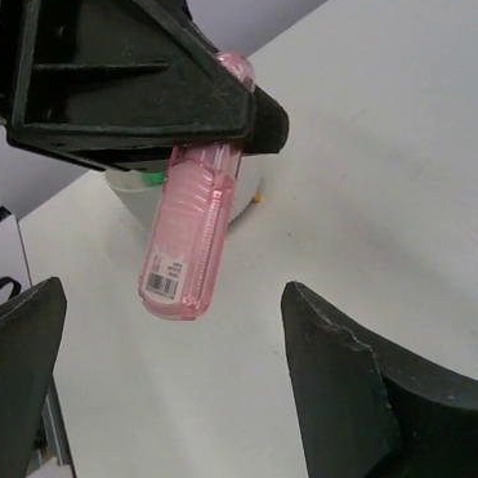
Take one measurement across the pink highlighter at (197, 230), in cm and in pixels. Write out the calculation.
Actual span ~ 2.3 cm
Opposite edges: (155, 220), (225, 237)
Span in pixels = sqrt((225 - 155)**2 + (237 - 220)**2) = 72 px
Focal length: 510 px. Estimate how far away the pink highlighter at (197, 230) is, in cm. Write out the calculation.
Depth = focal length * actual span / span in pixels = 510 * 2.3 / 72 = 16.3 cm
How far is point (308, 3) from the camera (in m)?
0.775
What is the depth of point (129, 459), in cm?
39.7
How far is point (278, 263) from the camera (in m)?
0.456
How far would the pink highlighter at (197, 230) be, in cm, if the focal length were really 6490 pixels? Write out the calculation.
Depth = focal length * actual span / span in pixels = 6490 * 2.3 / 72 = 207.3 cm
